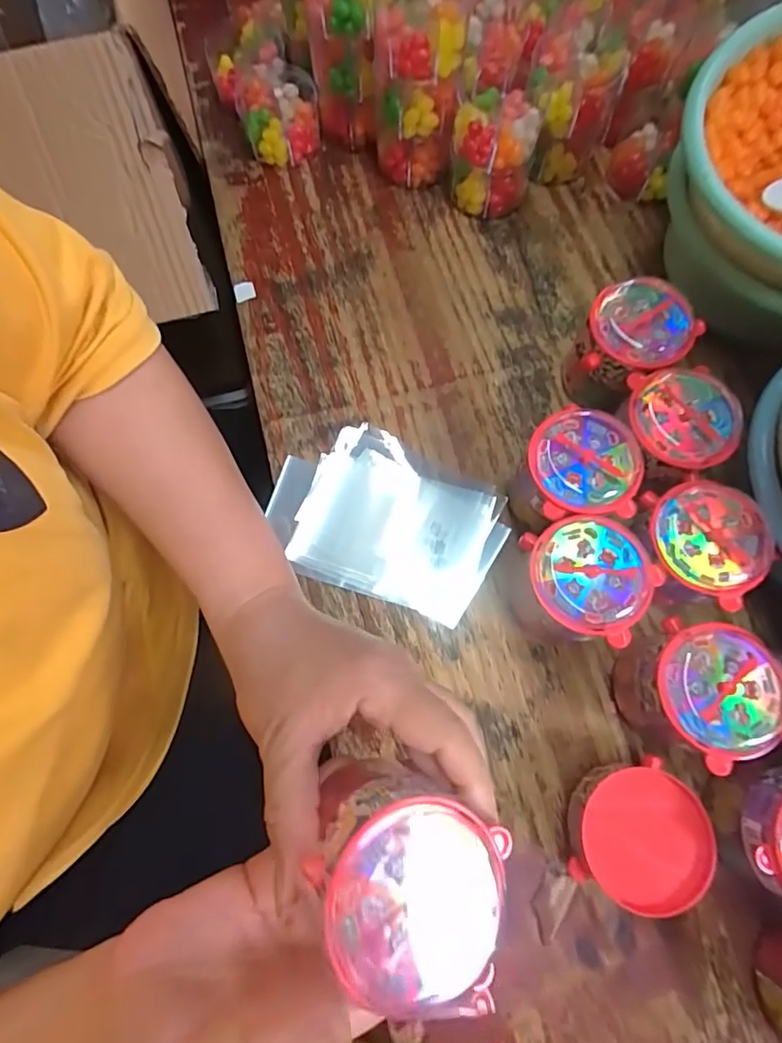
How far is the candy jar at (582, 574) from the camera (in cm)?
31.3
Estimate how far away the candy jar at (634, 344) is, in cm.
36.3
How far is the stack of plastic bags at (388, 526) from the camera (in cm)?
36.1
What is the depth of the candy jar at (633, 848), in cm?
28.7
